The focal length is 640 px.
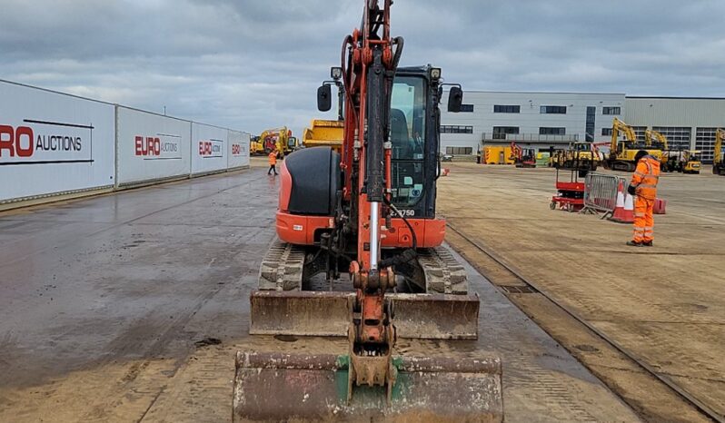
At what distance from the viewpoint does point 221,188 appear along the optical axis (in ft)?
87.0

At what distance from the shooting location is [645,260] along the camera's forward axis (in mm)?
10914

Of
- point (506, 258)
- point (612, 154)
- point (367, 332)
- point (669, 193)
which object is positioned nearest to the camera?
point (367, 332)

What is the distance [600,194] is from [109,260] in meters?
13.5

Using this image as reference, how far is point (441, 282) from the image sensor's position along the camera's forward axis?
21.0ft

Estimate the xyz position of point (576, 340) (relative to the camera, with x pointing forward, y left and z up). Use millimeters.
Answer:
(6258, -2107, -1275)

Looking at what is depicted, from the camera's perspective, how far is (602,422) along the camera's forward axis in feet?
14.3

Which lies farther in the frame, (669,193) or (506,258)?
(669,193)

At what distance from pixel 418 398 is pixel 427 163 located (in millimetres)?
3583

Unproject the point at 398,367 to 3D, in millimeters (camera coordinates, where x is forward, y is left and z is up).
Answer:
(3801, -215, -932)

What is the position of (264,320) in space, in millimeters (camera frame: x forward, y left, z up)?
(6000, 922, -1034)

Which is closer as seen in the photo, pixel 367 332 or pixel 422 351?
pixel 367 332

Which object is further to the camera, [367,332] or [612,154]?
[612,154]

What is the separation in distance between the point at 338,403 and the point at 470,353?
89.7 inches

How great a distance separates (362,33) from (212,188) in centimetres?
2208

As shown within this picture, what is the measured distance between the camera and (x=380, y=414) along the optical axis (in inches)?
148

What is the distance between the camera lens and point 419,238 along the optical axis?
6.86m

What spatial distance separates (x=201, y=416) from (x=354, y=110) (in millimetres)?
2911

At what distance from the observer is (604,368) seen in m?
5.48

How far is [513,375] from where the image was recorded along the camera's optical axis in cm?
525

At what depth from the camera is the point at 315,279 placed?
339 inches

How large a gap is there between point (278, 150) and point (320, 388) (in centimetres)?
5791

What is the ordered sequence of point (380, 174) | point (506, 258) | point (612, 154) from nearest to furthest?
point (380, 174)
point (506, 258)
point (612, 154)
